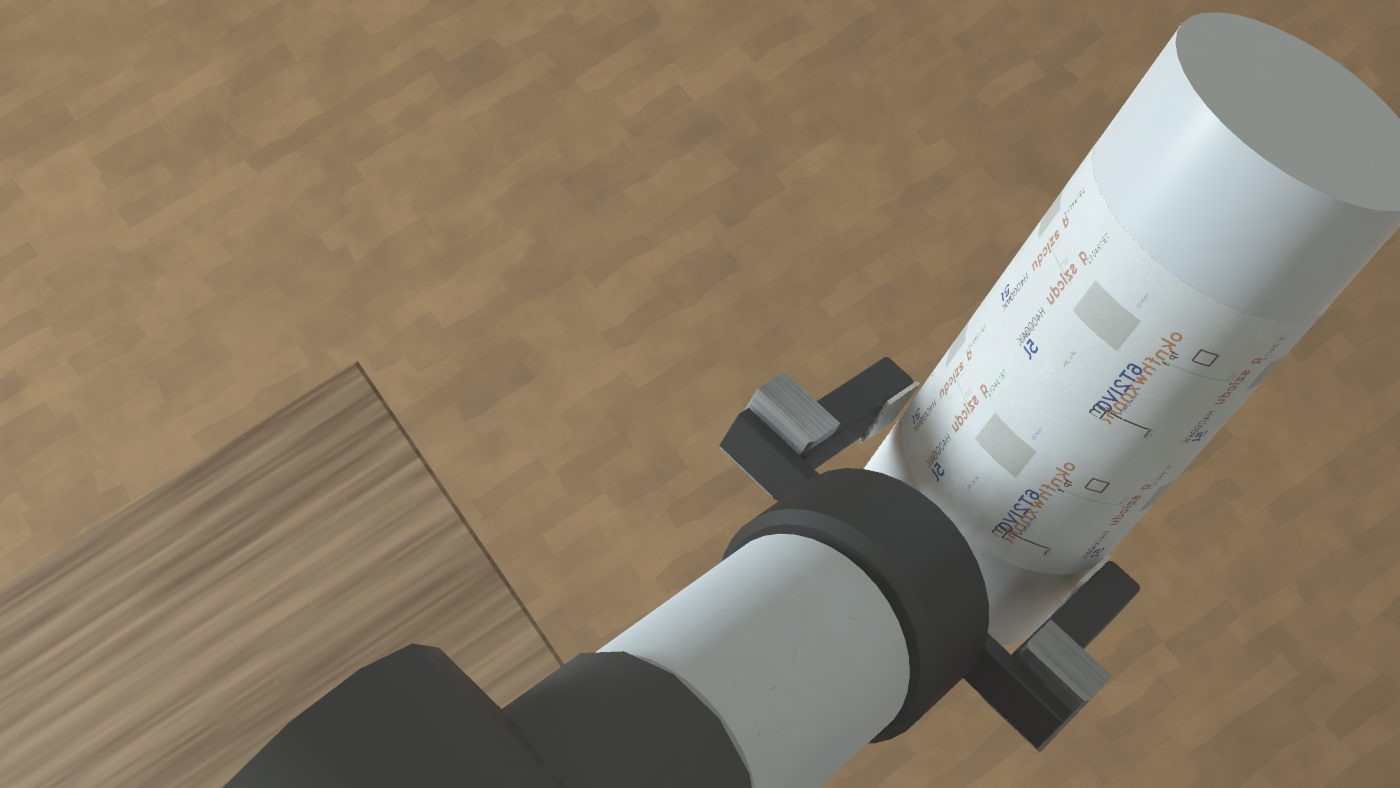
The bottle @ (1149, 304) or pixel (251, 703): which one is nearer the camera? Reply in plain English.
The bottle @ (1149, 304) is closer to the camera.

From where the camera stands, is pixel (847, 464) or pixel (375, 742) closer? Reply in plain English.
Pixel (375, 742), by the look of it.

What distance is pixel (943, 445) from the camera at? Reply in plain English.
0.55 m from the camera.

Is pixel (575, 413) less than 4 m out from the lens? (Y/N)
Y.

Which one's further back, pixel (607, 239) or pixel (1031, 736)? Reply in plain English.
The more distant is pixel (607, 239).

